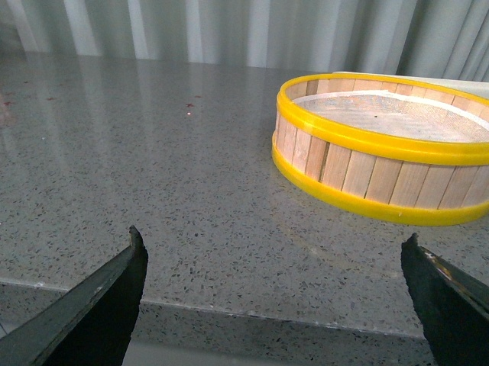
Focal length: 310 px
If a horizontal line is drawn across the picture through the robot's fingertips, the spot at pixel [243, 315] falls below it.
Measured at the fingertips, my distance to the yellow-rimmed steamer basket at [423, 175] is 0.16 m.
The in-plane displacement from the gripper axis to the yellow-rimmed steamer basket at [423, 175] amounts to 0.12 m to the right and 0.03 m down.
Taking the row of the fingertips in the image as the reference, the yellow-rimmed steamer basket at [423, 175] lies above it.
